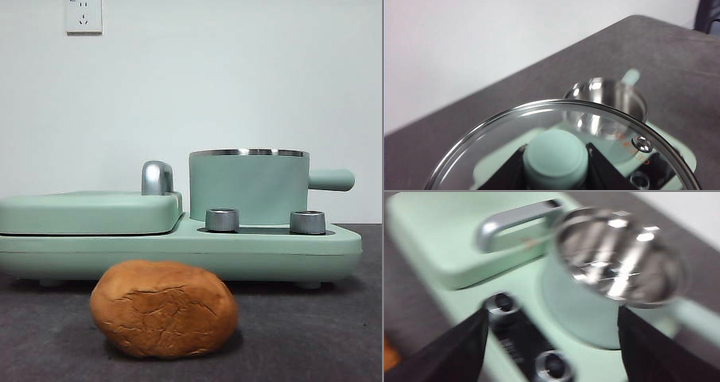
Operator: What's the left-right separation from the fingertips to the pot near (616, 278)? Answer in a sentence.
Robot: Seen from the wrist camera, the pot near (616, 278) is offset from the fingertips by 8.4 cm right.
Operator: what's the forward distance to the pot near (616, 278) from the fingertips along the tool axis
Answer in a sentence.
Robot: The approach depth from the fingertips to the pot near (616, 278) is about 26.1 cm.
